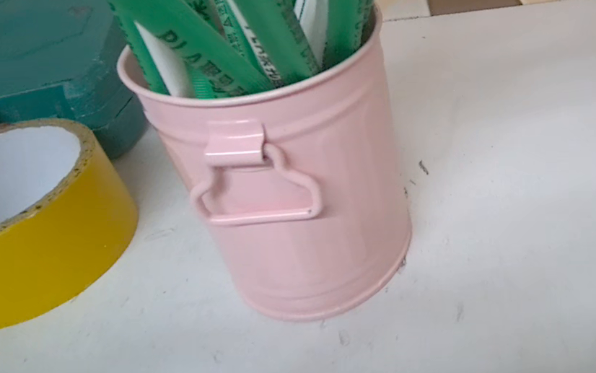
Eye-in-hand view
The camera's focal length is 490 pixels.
Between pixel (x=299, y=309) and pixel (x=192, y=38), the lens is nearest to pixel (x=192, y=38).
The segment joining pixel (x=299, y=309) and pixel (x=443, y=152) has a length of 12.7 cm.
From the viewpoint, pixel (x=443, y=152) is farther than pixel (x=351, y=330) by approximately 6.5 cm.
From the viewpoint of this photo, pixel (x=63, y=143) is 31.6 cm away.
